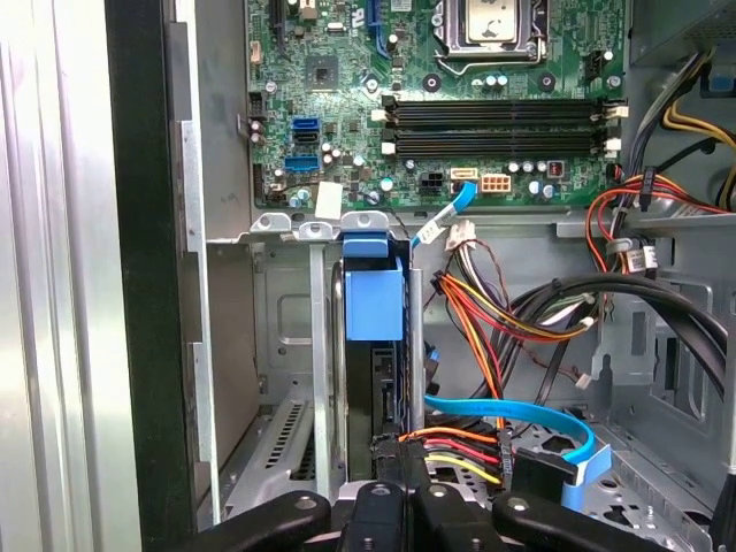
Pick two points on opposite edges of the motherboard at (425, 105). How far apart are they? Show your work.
Physical size ≈ 23.9 cm
Endpoints: (248, 105), (625, 105)
Size in the image = 625 - 248 = 377 px
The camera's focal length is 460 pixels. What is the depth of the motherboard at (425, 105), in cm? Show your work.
Depth = focal length * physical size / size in the image = 460 * 23.9 / 377 = 29.2 cm
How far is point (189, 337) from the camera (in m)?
0.160
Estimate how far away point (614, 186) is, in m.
0.279
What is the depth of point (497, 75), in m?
0.297
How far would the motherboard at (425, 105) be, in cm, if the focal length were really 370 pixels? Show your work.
Depth = focal length * physical size / size in the image = 370 * 23.9 / 377 = 23.5 cm
